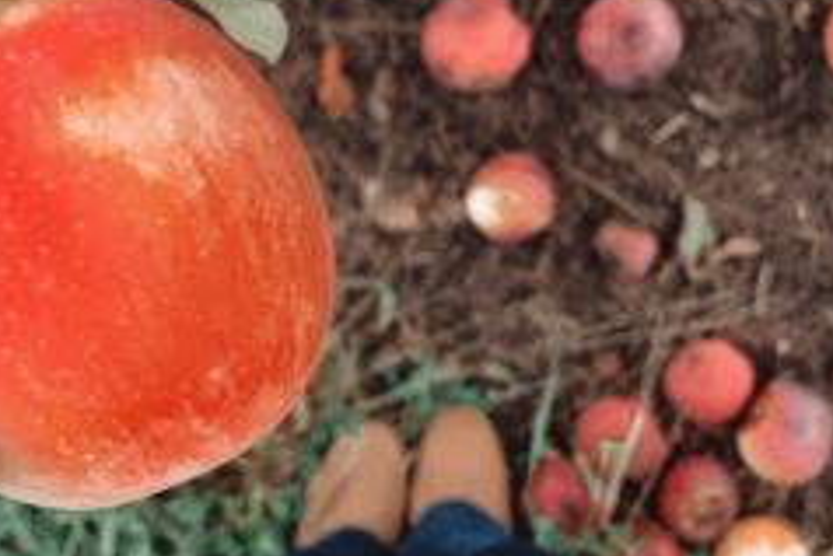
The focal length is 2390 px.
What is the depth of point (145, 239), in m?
0.883
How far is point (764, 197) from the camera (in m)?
1.542
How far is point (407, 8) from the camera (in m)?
1.548
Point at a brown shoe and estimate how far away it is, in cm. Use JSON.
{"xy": [463, 466], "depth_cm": 156.4}
